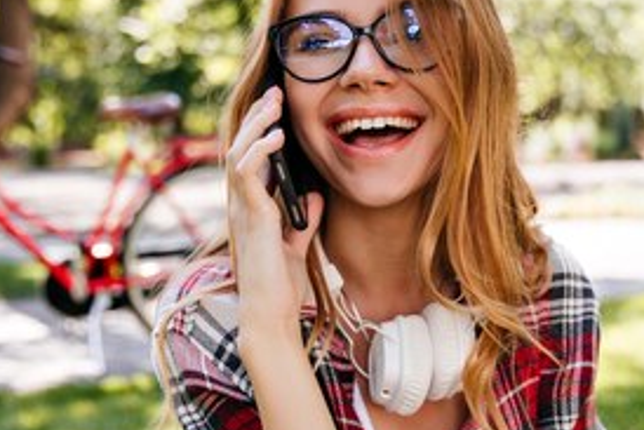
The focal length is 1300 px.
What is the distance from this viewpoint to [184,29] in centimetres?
1622

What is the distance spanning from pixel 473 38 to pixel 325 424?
1.86ft

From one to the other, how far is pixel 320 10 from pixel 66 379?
4064mm

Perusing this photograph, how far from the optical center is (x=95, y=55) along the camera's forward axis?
34.0 metres

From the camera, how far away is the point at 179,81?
2874 cm

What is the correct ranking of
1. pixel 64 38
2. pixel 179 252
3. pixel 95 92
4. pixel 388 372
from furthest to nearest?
pixel 95 92 → pixel 64 38 → pixel 179 252 → pixel 388 372

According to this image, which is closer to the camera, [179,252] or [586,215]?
[179,252]

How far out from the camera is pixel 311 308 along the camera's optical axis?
1719 millimetres

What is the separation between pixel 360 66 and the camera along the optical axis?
5.64 feet

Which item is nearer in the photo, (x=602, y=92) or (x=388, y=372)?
(x=388, y=372)

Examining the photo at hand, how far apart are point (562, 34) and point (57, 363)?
11749 mm

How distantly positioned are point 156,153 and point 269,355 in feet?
15.3

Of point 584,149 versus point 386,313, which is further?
point 584,149

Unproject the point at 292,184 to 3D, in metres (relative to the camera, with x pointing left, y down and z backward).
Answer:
(0.04, -0.04, -1.69)

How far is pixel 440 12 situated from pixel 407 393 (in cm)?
51

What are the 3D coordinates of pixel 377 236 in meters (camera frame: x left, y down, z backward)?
(-0.08, 0.03, -1.85)

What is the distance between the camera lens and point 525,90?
6.46ft

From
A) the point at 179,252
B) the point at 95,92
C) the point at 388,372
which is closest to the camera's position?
the point at 388,372

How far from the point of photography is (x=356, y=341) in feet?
5.80

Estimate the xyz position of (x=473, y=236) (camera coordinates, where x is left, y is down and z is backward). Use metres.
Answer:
(-0.21, 0.03, -1.81)

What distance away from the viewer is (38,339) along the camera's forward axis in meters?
6.54

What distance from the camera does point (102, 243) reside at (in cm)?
558

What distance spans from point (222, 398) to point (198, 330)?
0.32ft
